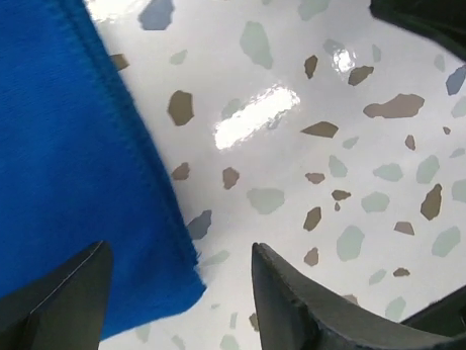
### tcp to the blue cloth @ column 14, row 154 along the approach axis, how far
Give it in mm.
44

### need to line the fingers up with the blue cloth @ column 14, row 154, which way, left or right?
left

